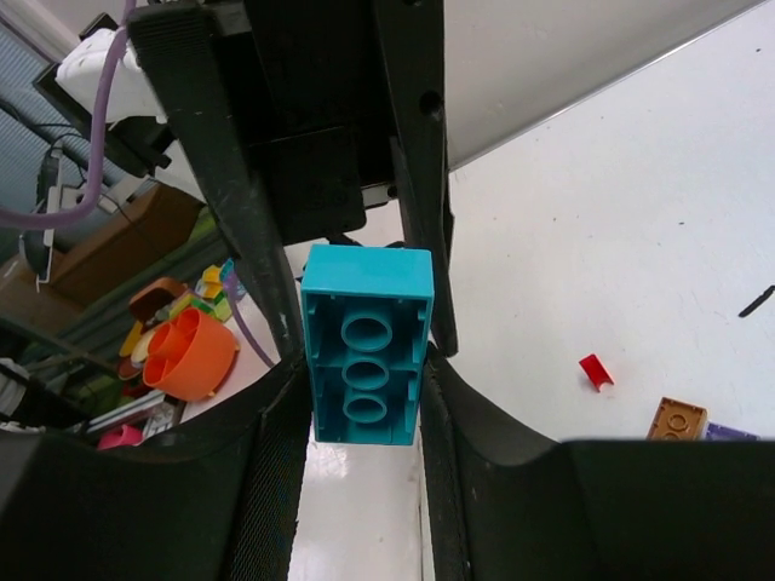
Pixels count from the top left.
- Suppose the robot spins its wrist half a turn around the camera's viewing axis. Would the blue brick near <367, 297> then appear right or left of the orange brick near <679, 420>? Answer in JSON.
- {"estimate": "right"}
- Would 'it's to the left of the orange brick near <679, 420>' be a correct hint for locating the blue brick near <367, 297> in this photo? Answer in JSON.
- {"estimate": "yes"}
